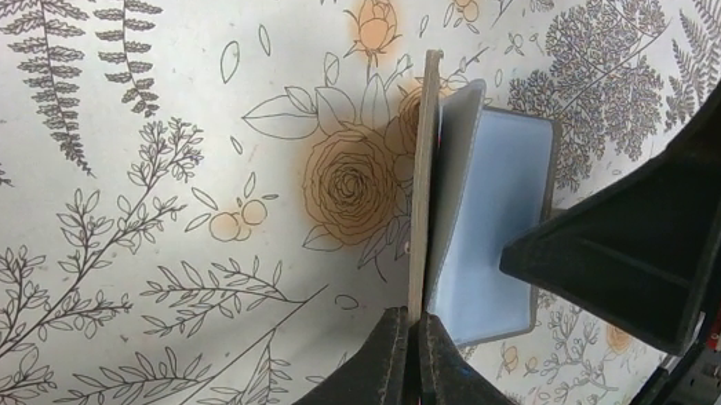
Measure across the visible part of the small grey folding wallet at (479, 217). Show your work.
Real size ≈ 9.9 cm
Endpoints: (467, 343), (491, 110)
Size in pixels = sqrt((491 - 467)^2 + (343 - 110)^2) = 234 px
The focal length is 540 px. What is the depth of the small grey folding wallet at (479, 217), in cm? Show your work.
Depth = focal length * real size / size in pixels = 540 * 9.9 / 234 = 22.8 cm
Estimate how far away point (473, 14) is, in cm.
21.6
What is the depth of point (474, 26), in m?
0.218
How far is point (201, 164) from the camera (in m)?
0.160
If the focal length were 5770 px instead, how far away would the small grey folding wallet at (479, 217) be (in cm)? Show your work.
Depth = focal length * real size / size in pixels = 5770 * 9.9 / 234 = 244.1 cm
